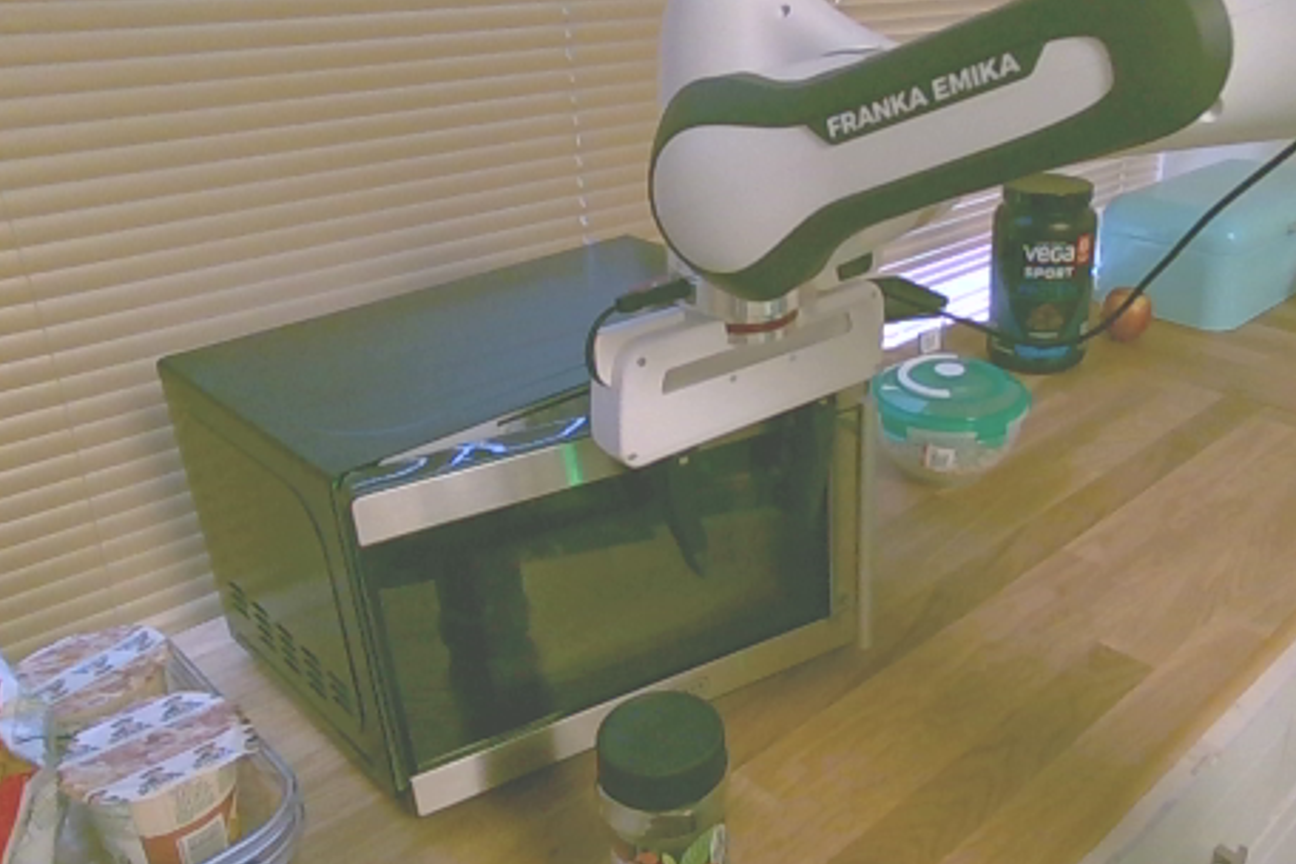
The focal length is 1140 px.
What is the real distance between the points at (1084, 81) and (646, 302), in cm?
29.6
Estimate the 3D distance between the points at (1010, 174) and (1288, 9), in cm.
10.7
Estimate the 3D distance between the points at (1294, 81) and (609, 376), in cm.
37.2
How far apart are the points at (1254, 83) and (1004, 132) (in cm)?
8.6
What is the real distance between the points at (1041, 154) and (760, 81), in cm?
13.9
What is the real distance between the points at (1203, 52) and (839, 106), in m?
0.136
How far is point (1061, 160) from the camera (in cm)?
41.7
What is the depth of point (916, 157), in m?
0.440
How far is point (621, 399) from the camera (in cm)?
62.2
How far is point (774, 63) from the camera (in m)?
0.575
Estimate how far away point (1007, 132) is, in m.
0.419
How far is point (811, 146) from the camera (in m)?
0.460
